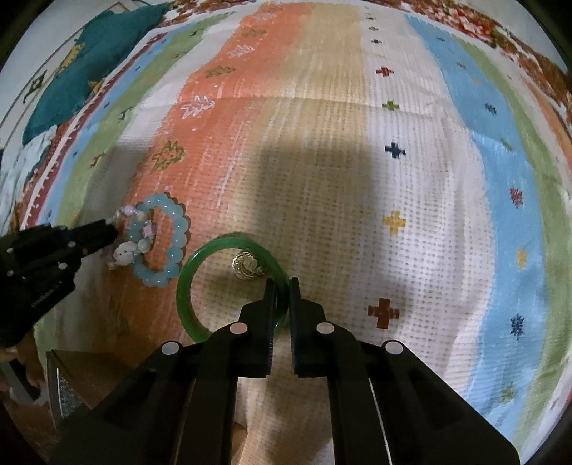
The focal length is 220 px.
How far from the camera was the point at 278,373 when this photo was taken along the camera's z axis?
0.112 m

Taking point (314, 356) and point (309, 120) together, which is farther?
point (309, 120)

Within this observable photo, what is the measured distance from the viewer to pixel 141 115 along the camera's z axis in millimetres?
209

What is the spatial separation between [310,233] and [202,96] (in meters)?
0.196

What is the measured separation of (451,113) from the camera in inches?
5.78

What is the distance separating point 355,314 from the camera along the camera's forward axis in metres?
0.118

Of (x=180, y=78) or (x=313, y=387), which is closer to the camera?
(x=313, y=387)

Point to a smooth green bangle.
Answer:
[200, 286]

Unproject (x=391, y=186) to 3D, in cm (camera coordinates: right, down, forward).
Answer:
(7.3, -3.3, 13.6)

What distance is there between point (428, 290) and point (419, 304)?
0.43 inches

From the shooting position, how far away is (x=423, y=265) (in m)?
0.118

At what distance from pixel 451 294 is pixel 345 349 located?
0.309 ft

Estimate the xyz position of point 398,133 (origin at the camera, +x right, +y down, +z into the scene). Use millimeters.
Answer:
(92, -81, 148)

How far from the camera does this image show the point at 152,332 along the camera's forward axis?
0.128 meters

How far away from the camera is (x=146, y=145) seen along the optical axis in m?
0.186

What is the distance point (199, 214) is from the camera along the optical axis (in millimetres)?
151

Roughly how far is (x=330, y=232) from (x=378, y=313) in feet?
0.189

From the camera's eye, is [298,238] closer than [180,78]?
Yes
